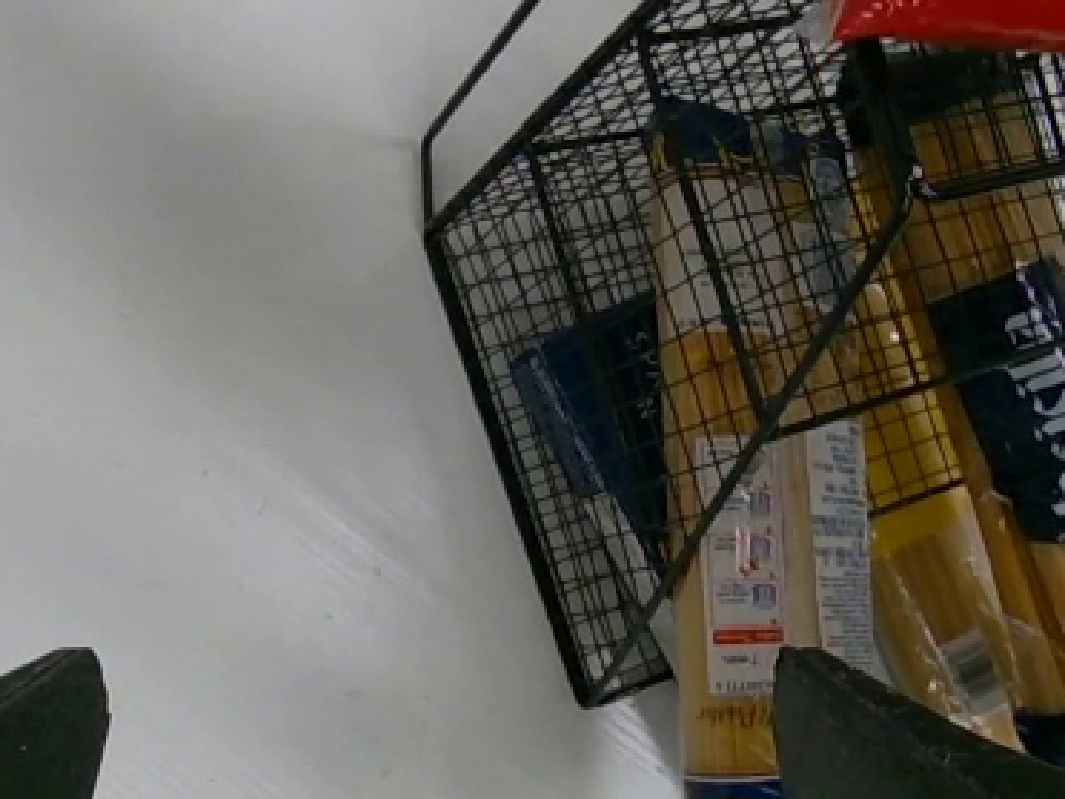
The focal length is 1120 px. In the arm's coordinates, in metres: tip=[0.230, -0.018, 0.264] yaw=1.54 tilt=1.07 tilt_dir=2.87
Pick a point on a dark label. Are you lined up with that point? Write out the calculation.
Dark label: pixel (1043, 416)
Going straight down, the gripper lands at: (166, 690)
Error right in the picture ≈ 0.278 m
Error up in the picture ≈ 0.092 m
Picture right, in the arm's axes = (cos(yaw), sin(yaw)) = (cos(1.54), sin(1.54)) = (0.031, 1.000)
Picture up, in the arm's axes = (-sin(yaw), cos(yaw)) = (-1.000, 0.031)
Move = error right × picture right + error up × picture up = 0.278 × (0.031, 1.000) + 0.092 × (-1.000, 0.031) = (-0.083, 0.281) m
Target = tip + move = (0.230, -0.018) + (-0.083, 0.281) = (0.147, 0.263) m
Length of the move = √((-0.083)² + 0.281²) = 0.293 m
Lined up (within 0.02 m)? 0.293 ≥ 0.02, so no
